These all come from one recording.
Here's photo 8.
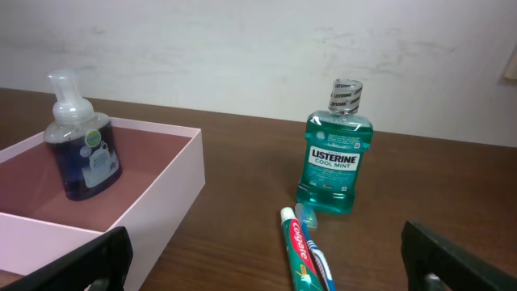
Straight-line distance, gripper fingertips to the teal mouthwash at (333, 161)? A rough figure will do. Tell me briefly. roughly 24 cm
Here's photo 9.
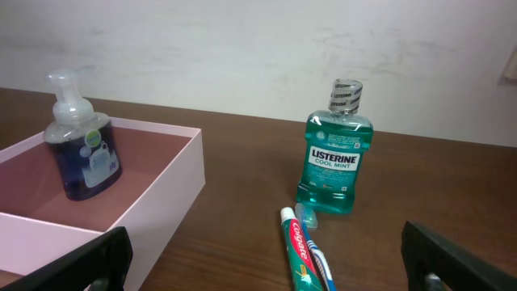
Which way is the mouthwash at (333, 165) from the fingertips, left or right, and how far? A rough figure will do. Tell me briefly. From here, 9 cm to the right.
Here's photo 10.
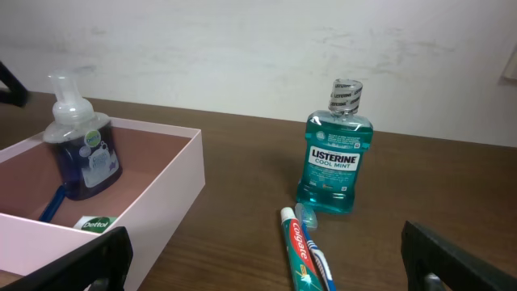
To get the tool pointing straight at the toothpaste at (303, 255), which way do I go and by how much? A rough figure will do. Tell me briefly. Approximately 5 cm to the right and 15 cm down.
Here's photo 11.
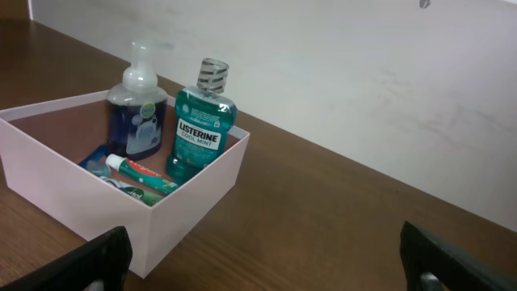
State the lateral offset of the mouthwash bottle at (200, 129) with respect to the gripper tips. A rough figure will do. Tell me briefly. Something like 7 cm to the left.
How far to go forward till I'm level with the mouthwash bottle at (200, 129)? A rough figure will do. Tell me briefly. About 23 cm along the axis.
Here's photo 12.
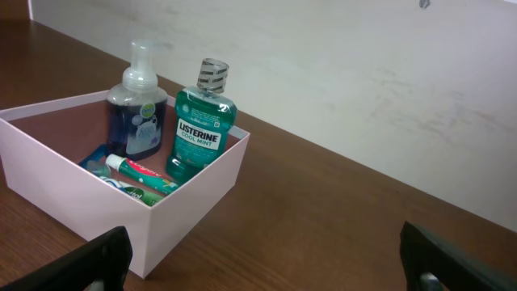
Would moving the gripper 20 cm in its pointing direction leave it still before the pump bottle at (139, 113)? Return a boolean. True
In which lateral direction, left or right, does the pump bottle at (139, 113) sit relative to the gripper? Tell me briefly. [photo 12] Going by the photo, left.
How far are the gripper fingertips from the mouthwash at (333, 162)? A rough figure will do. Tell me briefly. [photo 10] That's about 24 cm.
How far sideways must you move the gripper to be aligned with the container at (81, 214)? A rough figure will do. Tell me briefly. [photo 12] Roughly 16 cm to the left.
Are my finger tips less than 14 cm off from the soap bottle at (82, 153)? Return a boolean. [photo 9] False
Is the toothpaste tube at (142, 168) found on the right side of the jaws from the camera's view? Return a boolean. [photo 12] False
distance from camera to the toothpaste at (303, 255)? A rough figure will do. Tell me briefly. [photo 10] The toothpaste at (303, 255) sits about 27 cm away.
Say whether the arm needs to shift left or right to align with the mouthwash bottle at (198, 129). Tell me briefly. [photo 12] Left, I think.
